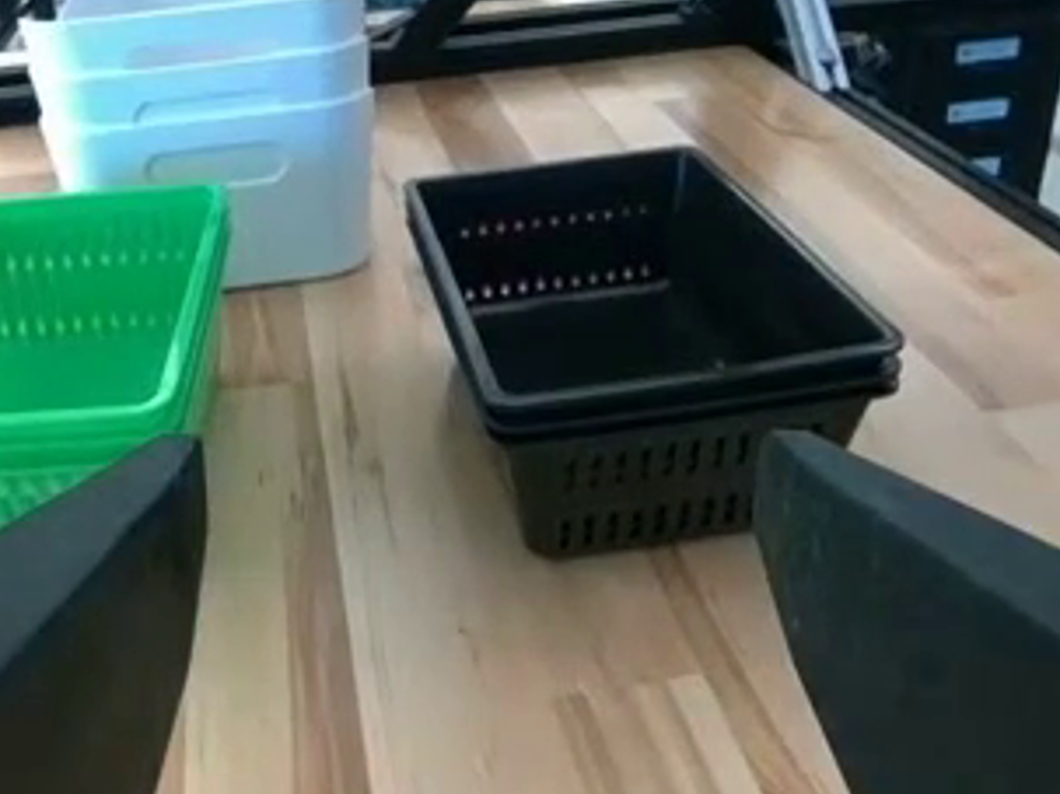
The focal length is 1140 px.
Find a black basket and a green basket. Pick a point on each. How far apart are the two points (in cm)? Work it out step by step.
Black basket: pixel (662, 337), depth ~ 43.3 cm
Green basket: pixel (12, 355), depth ~ 43.1 cm
Offset in the image plane ~ 24.8 cm
Depth offset = 43.3 - 43.1 = 0.2 cm
Distance = sqrt(offset in the image plane**2 + depth offset**2) = sqrt(24.8**2 + 0.2**2) = 24.8 cm
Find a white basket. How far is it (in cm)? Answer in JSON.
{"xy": [285, 155], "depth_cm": 47.0}
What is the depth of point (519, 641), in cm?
30.5
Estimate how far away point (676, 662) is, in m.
0.29
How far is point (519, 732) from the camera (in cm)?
27.8
